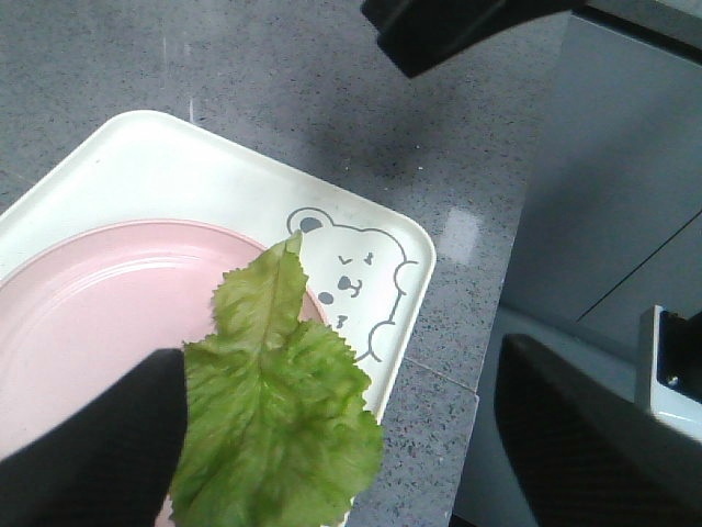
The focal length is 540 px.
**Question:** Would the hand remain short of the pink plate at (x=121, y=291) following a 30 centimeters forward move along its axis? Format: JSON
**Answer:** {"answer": false}

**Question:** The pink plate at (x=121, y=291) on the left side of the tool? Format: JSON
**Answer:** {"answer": true}

